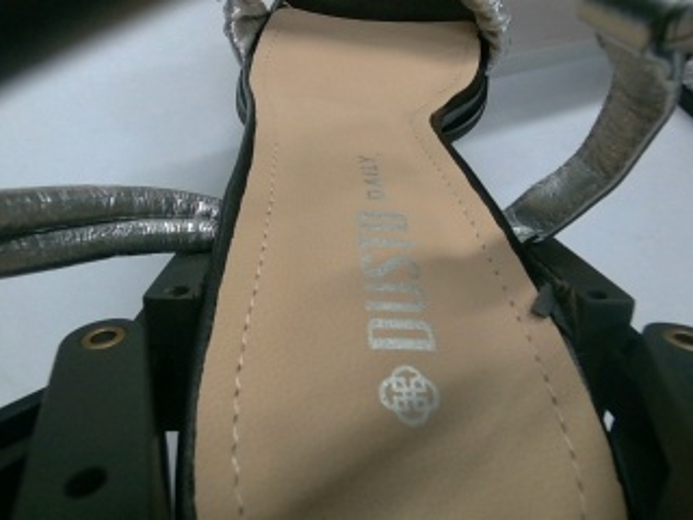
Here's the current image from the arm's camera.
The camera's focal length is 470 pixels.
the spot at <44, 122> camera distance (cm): 20
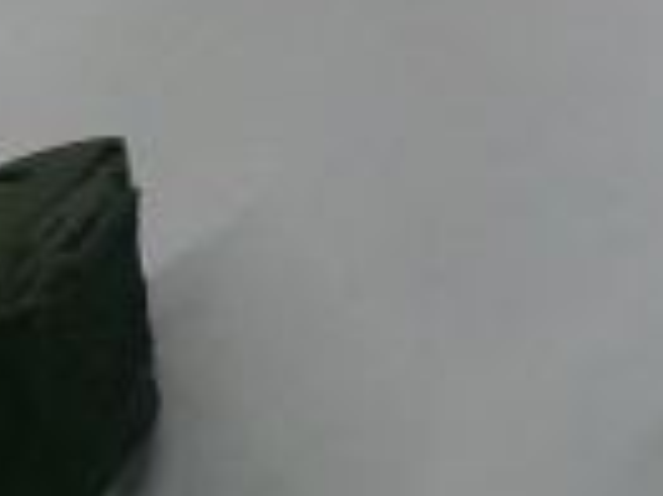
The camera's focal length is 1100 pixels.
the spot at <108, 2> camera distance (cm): 12
